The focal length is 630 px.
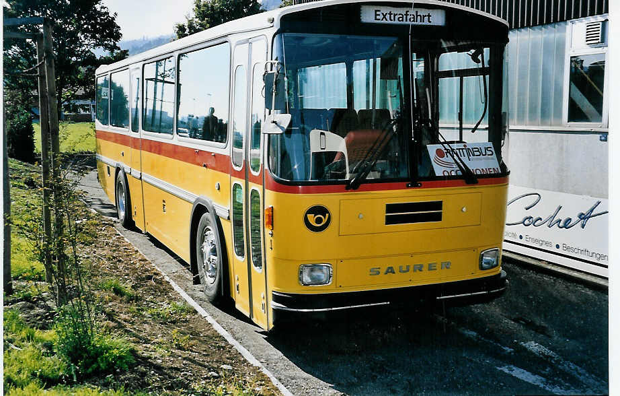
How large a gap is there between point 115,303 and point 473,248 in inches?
156

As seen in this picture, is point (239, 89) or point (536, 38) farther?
point (536, 38)

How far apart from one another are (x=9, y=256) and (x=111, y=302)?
118 centimetres

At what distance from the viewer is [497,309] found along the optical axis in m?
7.12

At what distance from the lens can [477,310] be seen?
23.2 ft

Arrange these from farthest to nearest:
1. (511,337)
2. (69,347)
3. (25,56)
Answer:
1. (25,56)
2. (511,337)
3. (69,347)

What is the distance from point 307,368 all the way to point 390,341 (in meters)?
1.00

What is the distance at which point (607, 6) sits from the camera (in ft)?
27.3

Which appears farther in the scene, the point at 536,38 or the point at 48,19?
the point at 536,38

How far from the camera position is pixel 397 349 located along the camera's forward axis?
5.93 m

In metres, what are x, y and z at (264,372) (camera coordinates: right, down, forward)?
(-0.39, 1.49, 5.36)

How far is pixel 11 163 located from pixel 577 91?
42.1 feet

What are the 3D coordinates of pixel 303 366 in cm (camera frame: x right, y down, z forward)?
(-6, 150, 559)

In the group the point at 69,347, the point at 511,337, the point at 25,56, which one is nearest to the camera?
the point at 69,347

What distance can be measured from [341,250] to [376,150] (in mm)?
905

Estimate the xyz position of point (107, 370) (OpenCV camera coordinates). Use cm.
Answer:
(-164, 139, 507)

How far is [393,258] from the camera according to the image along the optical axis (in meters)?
5.44

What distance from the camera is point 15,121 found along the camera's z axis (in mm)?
20375

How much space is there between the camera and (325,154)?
5.21 meters

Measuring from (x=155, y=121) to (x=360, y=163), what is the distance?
5012 millimetres

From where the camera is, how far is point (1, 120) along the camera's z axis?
5816mm

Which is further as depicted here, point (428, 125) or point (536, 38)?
point (536, 38)

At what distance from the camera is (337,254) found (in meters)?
5.27
